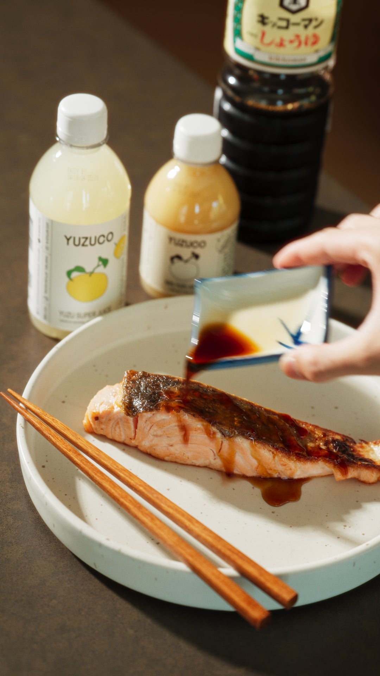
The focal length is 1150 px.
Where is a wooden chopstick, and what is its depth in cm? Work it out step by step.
Location: (174, 513)
Edges: (8, 389), (294, 602)
Apparent size = sqrt((294 - 8)**2 + (602 - 389)**2) = 357 px
Physical size ~ 18.7 cm
Depth = focal length * physical size / apparent size = 1150 * 18.7 / 357 = 60.2 cm
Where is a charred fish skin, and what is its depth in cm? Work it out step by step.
Location: (237, 417)
Edges: (124, 382), (375, 464)
Apparent size = sqrt((375 - 124)**2 + (464 - 382)**2) = 264 px
Physical size ~ 15.5 cm
Depth = focal length * physical size / apparent size = 1150 * 15.5 / 264 = 67.5 cm
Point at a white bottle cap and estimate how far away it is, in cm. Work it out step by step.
Location: (82, 120)
Edges: (73, 94), (90, 145)
Apparent size = sqrt((90 - 73)**2 + (145 - 94)**2) = 54 px
Physical size ~ 3.2 cm
Depth = focal length * physical size / apparent size = 1150 * 3.2 / 54 = 68.1 cm
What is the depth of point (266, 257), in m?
0.862
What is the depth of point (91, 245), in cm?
70.8
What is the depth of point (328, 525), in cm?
64.2
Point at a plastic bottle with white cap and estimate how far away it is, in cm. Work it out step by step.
Location: (76, 221)
Edges: (70, 331), (86, 94)
Apparent size = sqrt((86 - 70)**2 + (331 - 94)**2) = 238 px
Physical size ~ 14.5 cm
Depth = focal length * physical size / apparent size = 1150 * 14.5 / 238 = 70.1 cm
